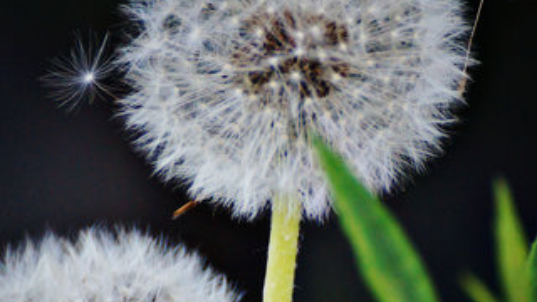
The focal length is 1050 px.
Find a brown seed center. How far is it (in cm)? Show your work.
Pixel: (292, 54)
Endpoints: (234, 54), (343, 56)
Size in pixels = √((343 − 234)² + (56 − 54)²) = 109 px
Physical size ≈ 1.5 cm
Distance = focal length × physical size / size in pixels = 1050 × 1.5 / 109 = 14.4 cm
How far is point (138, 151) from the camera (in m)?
0.16
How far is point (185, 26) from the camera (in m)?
0.15
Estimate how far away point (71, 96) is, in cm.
16.2
